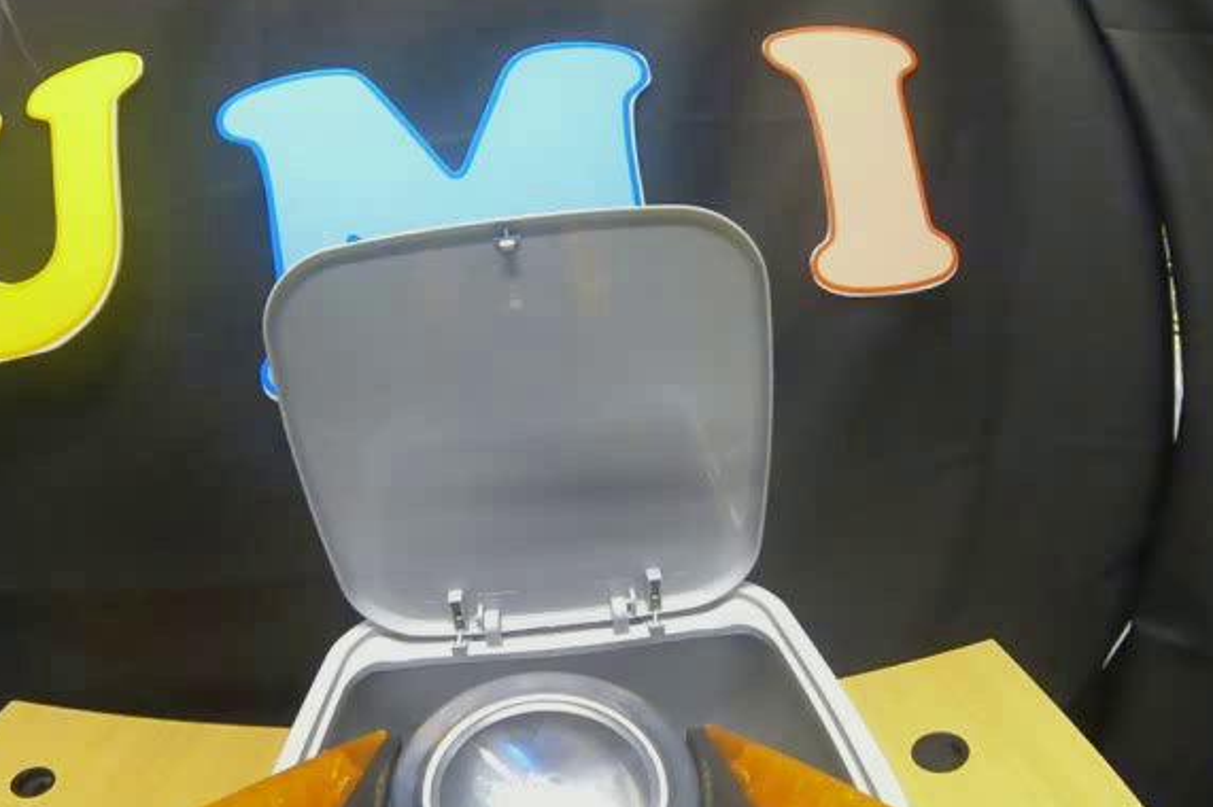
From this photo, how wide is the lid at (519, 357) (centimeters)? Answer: Maybe 19.9 cm.
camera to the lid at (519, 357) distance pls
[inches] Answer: Approximately 10.2 in.
